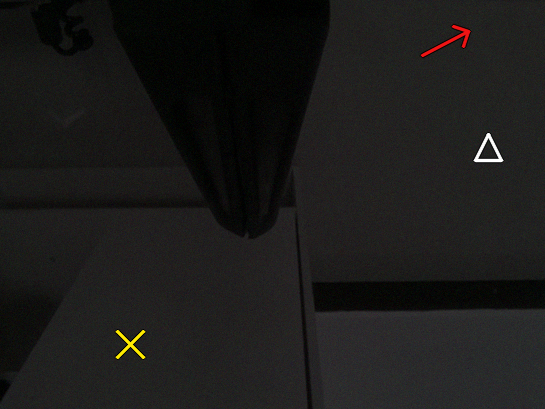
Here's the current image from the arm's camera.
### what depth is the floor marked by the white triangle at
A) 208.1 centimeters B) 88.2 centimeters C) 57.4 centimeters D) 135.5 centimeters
C) 57.4 centimeters

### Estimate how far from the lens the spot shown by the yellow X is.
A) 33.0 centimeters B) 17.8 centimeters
A) 33.0 centimeters

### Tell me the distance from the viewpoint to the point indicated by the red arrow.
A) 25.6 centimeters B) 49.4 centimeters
B) 49.4 centimeters

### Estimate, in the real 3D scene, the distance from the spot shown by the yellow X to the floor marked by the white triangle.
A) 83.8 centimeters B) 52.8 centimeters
B) 52.8 centimeters

